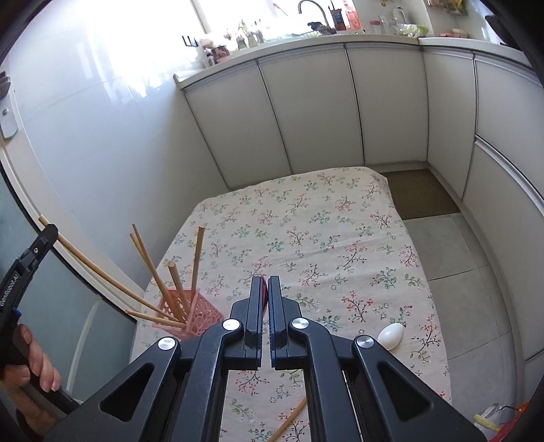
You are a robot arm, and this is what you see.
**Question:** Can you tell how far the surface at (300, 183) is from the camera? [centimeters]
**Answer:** ~59.8 cm

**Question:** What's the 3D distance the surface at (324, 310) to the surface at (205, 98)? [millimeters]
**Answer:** ~1036 mm

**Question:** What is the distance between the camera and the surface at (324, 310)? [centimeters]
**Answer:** ~32.4 cm

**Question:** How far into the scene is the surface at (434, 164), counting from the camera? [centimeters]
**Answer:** ~80.8 cm

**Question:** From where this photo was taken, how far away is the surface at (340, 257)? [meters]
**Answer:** ~0.392 m

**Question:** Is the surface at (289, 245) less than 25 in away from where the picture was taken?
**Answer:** Yes

